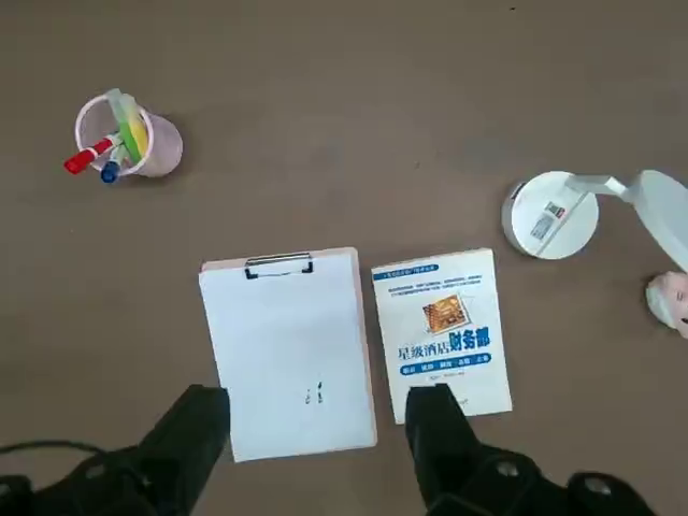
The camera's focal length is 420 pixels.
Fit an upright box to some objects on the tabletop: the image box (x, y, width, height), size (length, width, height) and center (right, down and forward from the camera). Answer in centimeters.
- white book: [373, 249, 139, 175], [23.9, 16.9, 1.8], [14.1, 11.6, 59.7] cm

